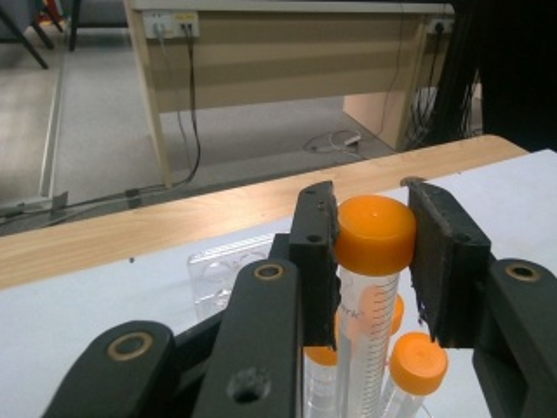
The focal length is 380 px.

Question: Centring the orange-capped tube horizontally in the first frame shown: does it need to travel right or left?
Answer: left

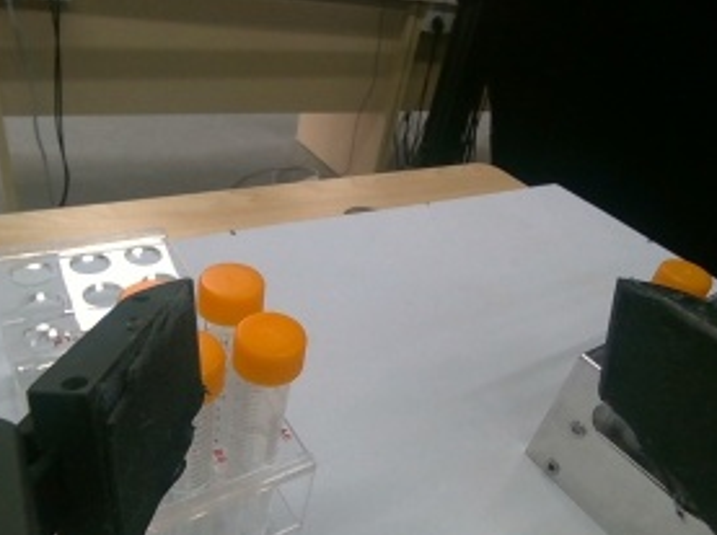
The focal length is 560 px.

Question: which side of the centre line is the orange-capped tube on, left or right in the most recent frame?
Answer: right

